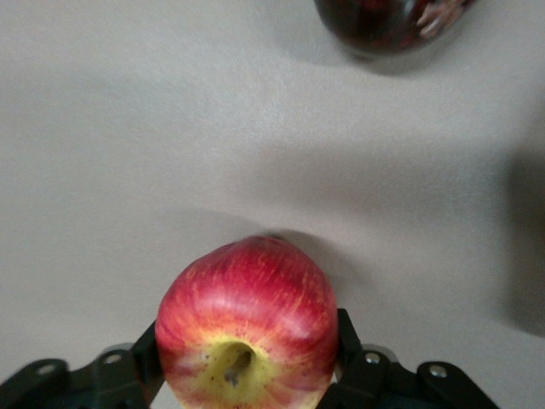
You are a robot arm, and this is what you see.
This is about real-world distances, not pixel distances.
* **distance the spot at x=374, y=61 to the spot at x=303, y=327:** 116 millimeters
* **depth of the red apple at x=247, y=311:** 106 millimeters
* **the dark fruit at x=387, y=21 camera range:** 107 millimeters
* **depth at the spot at x=454, y=271:** 154 millimeters
* **the spot at x=98, y=375 vs the spot at x=352, y=296 nearer:** The spot at x=98, y=375
* **distance camera to the spot at x=303, y=327:** 107 millimeters
* **the spot at x=374, y=61 z-depth:** 145 millimeters
* **the spot at x=468, y=351 observed depth:** 159 millimeters
